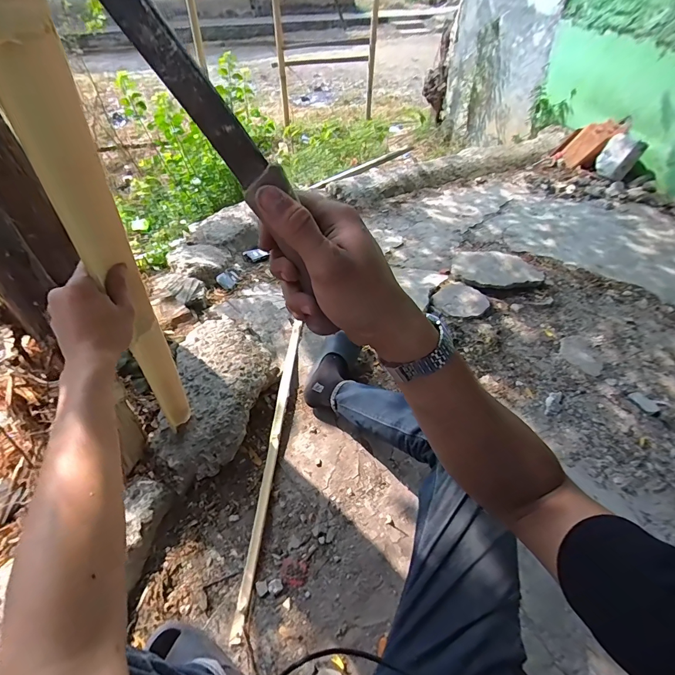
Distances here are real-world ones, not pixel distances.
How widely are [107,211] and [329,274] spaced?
11.78 inches

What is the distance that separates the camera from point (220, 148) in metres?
0.246

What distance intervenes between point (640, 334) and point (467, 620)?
133.8 cm

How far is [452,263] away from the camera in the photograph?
1.613 m

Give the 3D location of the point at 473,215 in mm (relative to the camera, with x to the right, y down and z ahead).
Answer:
(746, -666, 2012)

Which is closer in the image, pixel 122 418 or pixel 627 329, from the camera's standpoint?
pixel 122 418

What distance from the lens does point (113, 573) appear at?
298 mm

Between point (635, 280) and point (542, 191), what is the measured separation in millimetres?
966

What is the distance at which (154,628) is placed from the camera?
29.75 inches

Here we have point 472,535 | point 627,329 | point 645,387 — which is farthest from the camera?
point 627,329

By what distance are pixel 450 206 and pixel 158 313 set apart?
5.499 ft

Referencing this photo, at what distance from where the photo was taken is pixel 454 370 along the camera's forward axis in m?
0.291

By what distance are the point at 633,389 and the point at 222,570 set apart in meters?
1.329

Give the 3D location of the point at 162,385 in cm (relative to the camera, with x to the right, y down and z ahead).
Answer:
(-33.7, 9.4, 71.1)

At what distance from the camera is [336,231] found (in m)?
0.250

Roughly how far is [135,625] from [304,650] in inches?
13.67

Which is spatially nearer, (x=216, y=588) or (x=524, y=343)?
(x=216, y=588)

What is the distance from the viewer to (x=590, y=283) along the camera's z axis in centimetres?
159.1

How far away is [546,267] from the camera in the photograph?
161.4cm

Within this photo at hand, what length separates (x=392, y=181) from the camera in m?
2.148

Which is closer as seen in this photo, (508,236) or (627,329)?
(627,329)

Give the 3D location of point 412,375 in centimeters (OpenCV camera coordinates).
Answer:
(5.9, 3.0, 28.8)

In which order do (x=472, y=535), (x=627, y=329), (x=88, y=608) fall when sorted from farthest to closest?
(x=627, y=329), (x=472, y=535), (x=88, y=608)
